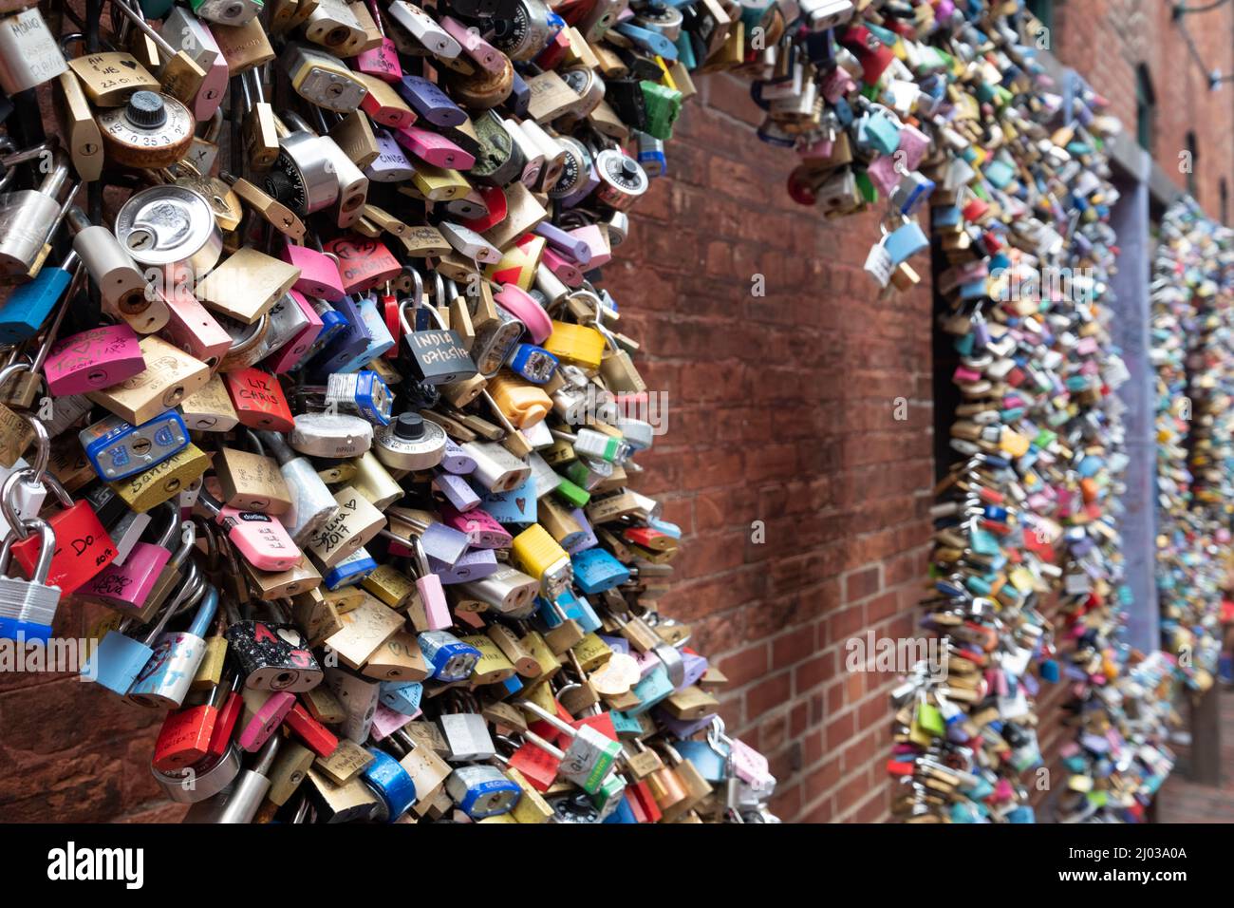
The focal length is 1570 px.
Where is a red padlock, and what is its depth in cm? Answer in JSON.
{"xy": [69, 543], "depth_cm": 67.1}
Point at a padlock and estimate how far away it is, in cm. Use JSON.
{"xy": [176, 660], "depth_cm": 69.8}
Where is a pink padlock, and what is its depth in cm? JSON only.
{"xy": [132, 574], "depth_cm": 69.6}
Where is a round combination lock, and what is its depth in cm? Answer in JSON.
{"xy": [169, 230], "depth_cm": 69.2}
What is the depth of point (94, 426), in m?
0.676
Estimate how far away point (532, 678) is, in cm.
88.9
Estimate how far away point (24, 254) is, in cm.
64.7
